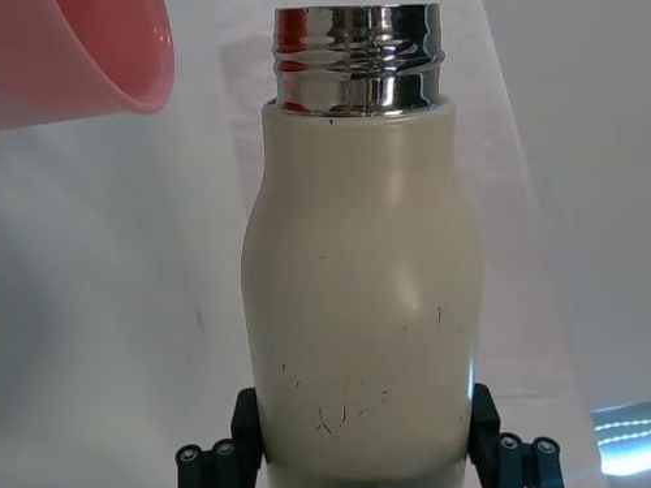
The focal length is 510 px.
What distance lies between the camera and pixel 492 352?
0.53m

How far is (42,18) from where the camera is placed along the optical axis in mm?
94

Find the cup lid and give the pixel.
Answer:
(42, 21)

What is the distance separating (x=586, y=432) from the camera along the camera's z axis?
51.1 cm

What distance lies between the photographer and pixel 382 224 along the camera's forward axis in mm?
112

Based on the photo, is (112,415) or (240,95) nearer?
(112,415)

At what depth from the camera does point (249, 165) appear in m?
0.58

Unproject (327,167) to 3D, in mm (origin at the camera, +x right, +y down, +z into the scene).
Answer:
(0, -16, 109)

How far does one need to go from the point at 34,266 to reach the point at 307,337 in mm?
134

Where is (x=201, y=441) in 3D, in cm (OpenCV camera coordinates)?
(-7.5, 11.9, 31.2)

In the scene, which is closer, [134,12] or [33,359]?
[134,12]

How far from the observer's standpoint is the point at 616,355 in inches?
23.70

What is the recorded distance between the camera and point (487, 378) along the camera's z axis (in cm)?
52.7

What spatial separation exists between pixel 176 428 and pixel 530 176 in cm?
48.8

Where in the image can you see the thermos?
[362, 296]

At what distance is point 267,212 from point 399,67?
0.145 ft

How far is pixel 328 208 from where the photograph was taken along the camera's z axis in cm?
11.2

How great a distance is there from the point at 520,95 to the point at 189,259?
17.71 inches

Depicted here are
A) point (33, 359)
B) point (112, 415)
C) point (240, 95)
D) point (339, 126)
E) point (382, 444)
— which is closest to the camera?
point (339, 126)
